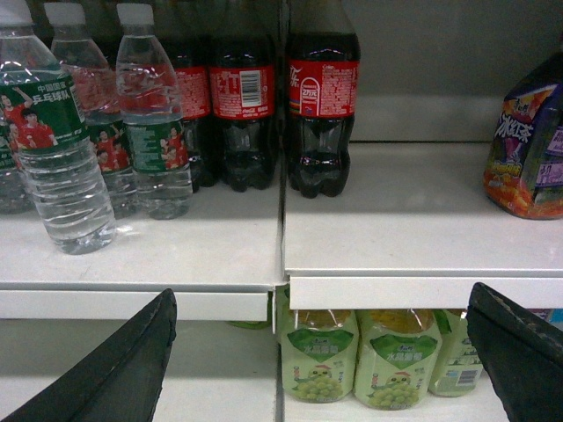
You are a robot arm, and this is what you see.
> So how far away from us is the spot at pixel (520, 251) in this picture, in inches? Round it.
14
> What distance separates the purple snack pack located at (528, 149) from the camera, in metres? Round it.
0.37
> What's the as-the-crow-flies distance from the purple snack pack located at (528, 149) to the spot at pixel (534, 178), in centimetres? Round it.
3
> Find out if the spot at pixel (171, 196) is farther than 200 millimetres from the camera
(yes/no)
yes
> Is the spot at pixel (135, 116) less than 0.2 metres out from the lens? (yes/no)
no
